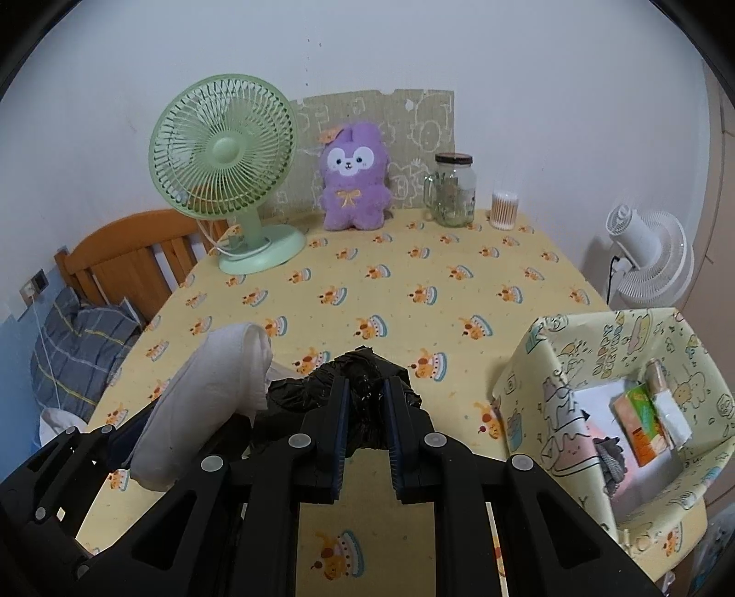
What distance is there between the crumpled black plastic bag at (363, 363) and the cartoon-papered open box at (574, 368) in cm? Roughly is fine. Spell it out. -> seventeen centimetres
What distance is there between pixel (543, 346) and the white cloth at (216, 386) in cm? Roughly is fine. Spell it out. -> seventeen centimetres
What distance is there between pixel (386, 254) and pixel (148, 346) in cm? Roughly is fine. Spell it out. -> forty centimetres
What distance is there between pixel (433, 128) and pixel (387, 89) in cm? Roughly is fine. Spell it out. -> thirteen centimetres
